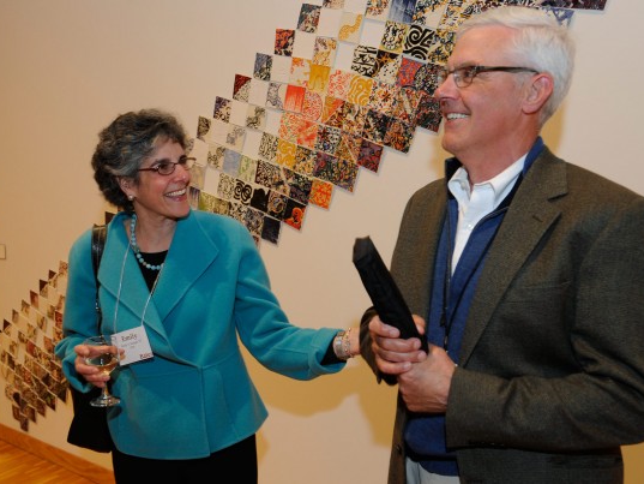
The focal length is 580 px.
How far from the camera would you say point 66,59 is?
3.33 m

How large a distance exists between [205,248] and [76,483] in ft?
7.82

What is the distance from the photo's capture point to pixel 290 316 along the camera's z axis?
8.99 ft

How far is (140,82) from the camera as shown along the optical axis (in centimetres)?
307

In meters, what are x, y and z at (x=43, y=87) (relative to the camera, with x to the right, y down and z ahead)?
(-1.63, -0.91, 3.44)

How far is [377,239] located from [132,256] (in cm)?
99

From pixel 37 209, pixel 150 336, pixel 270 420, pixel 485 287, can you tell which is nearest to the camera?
pixel 485 287

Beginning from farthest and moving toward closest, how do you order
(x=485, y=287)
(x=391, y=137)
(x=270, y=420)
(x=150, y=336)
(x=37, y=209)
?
(x=37, y=209)
(x=270, y=420)
(x=391, y=137)
(x=150, y=336)
(x=485, y=287)

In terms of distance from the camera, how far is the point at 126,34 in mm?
3086

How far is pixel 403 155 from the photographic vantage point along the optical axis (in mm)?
2336

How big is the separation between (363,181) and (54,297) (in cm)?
220

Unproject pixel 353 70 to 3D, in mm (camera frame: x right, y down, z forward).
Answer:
(128, -706, 2405)

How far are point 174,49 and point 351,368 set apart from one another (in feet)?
5.84

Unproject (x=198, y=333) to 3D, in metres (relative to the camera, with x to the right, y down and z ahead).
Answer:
(-0.40, 0.29, 1.88)

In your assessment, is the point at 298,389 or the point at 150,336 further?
the point at 298,389

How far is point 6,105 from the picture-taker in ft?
11.9

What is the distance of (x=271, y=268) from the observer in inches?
109

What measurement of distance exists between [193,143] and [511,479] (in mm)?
2239

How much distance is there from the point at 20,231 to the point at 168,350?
2376 millimetres

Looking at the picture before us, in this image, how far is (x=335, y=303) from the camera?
8.49ft

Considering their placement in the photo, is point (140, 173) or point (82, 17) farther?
point (82, 17)

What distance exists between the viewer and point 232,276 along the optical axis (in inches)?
74.2

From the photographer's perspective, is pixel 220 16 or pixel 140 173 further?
pixel 220 16
